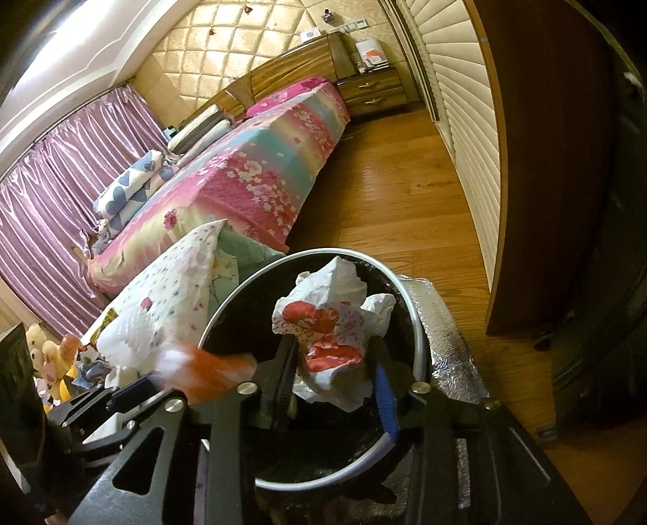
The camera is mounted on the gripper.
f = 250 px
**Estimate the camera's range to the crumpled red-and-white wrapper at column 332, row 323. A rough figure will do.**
roughly 11 cm

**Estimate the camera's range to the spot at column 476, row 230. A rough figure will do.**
roughly 67 cm

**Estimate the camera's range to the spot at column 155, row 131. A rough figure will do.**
roughly 210 cm

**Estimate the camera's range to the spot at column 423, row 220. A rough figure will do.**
roughly 79 cm

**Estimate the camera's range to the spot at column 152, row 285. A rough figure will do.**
roughly 30 cm

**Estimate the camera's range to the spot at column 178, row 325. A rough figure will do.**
roughly 22 cm

